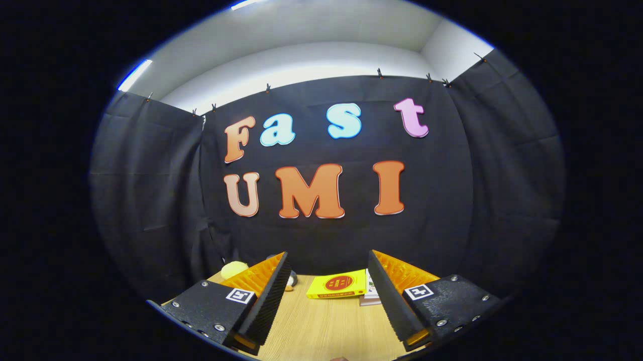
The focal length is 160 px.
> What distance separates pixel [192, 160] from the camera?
It's roughly 100.1 centimeters from the lens.
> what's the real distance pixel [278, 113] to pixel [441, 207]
About 112.2 centimeters.
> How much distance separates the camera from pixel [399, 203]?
The depth is 75.1 centimeters.
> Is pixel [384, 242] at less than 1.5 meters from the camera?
yep
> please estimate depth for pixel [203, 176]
Depth: 103.6 centimeters.
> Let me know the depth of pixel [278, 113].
The camera is 89.8 centimeters from pixel [278, 113].
